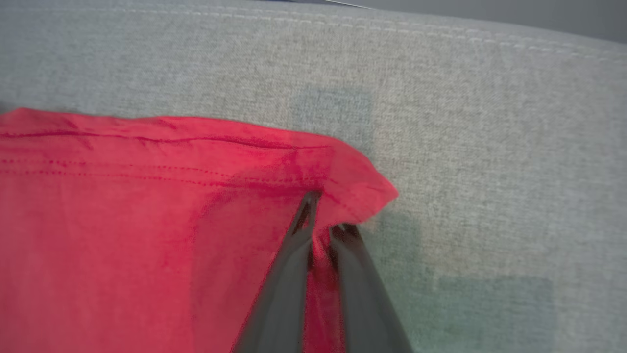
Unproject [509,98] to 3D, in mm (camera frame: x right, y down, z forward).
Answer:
(80, -32, 95)

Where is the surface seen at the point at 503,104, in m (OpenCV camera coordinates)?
(0.077, -0.029, 0.095)

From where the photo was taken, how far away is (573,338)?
0.270 ft

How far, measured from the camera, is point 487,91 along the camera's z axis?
0.316 ft

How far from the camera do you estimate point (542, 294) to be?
86 millimetres

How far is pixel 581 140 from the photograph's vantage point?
0.090m

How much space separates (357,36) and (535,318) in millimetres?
134

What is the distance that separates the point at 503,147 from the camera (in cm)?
9.4

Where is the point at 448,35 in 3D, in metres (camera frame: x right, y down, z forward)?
(0.060, -0.064, 0.105)

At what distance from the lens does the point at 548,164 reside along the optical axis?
0.297 feet

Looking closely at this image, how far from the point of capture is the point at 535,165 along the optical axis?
0.091 meters

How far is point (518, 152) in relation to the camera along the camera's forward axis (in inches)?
3.65

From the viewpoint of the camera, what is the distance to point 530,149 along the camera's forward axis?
3.60 inches

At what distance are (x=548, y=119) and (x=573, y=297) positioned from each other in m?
0.069
